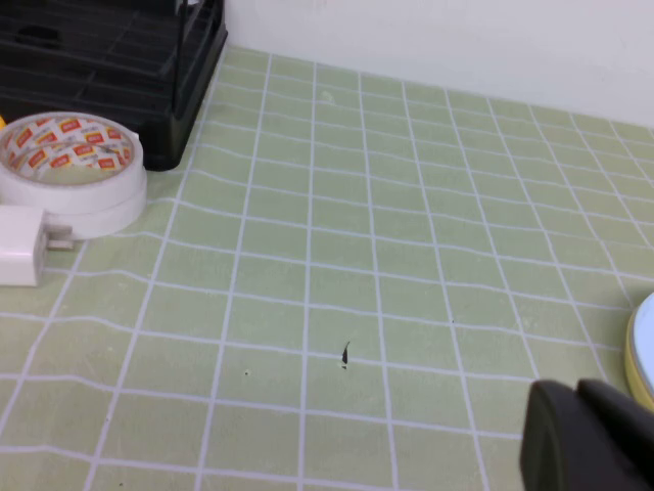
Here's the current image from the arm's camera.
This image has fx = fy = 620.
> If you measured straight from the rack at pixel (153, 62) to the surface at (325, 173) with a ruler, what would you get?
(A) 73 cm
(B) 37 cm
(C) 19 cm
(C)
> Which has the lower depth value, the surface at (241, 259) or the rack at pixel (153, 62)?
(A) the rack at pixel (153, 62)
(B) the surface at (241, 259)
(B)
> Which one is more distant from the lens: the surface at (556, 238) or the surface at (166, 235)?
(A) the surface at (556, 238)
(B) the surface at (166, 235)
(A)
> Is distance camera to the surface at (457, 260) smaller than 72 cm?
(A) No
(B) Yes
(B)
